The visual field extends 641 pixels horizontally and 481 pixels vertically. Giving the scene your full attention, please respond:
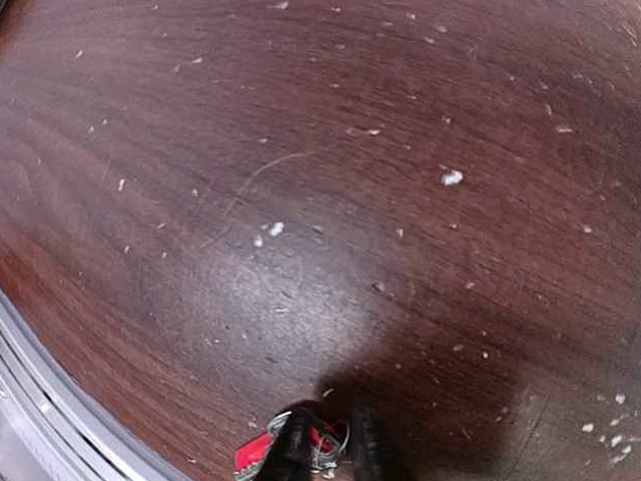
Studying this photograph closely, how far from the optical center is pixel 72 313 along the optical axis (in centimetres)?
13.9

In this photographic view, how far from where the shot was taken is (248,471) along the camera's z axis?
0.110 meters

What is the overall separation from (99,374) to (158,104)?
0.127 metres

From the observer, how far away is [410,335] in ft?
0.292

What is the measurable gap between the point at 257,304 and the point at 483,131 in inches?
3.17

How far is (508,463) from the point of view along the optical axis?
0.082 m

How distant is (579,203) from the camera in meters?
0.072

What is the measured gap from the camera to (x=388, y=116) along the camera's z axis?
86 millimetres

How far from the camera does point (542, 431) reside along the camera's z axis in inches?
3.07

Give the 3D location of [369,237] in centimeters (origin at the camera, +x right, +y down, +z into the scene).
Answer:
(1.3, -0.1, 9.0)

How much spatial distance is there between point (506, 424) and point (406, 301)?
5.0cm

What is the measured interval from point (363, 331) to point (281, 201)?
4.3cm

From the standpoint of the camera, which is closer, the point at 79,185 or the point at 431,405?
the point at 431,405

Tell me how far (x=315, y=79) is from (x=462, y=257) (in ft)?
0.207

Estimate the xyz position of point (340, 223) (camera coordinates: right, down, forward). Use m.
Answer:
(0.005, -0.004, 0.093)

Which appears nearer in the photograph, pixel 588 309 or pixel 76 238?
pixel 588 309

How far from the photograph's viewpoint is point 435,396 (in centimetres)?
8.8

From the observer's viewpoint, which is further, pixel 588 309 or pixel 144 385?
pixel 144 385

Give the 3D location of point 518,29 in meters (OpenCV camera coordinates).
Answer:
(0.054, -0.058, 0.072)

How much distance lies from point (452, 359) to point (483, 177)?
0.160 ft

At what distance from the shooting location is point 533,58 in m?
0.072
